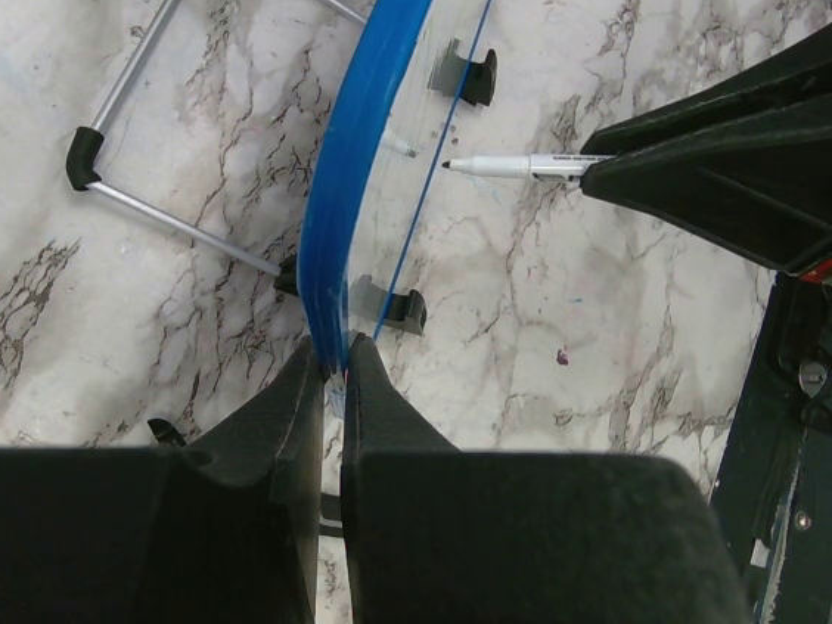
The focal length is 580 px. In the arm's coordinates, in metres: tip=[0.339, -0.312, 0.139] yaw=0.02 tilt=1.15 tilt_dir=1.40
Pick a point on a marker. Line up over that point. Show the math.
Marker: at (564, 167)
Spot straight below the gripper: (247, 379)
Offset right in the image ≈ 0.089 m
Offset up in the image ≈ 0.070 m
Image right, in the arm's axes = (cos(yaw), sin(yaw)) = (cos(0.02), sin(0.02)) = (1.000, 0.020)
Image up, in the arm's axes = (-sin(yaw), cos(yaw)) = (-0.020, 1.000)
Move = offset right × image right + offset up × image up = 0.089 × (1.000, 0.020) + 0.070 × (-0.020, 1.000) = (0.088, 0.072) m
New position = tip + move = (0.339, -0.312) + (0.088, 0.072) = (0.427, -0.240) m
Distance to move = √(0.088² + 0.072²) = 0.114 m
Lined up to begin with (within 0.02 m)? 0.114 ≥ 0.02, so no
